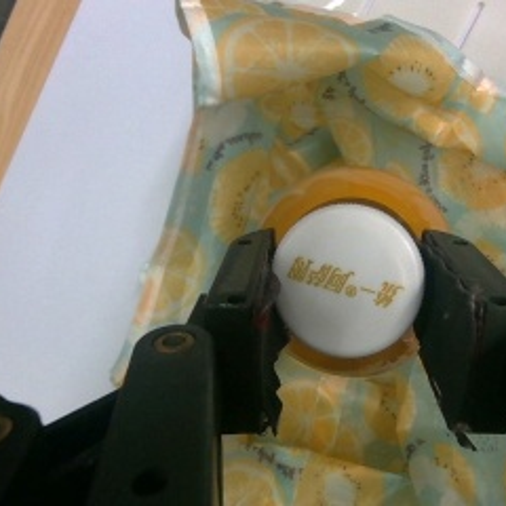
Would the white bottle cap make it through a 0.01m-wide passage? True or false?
false
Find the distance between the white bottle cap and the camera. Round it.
0.09m
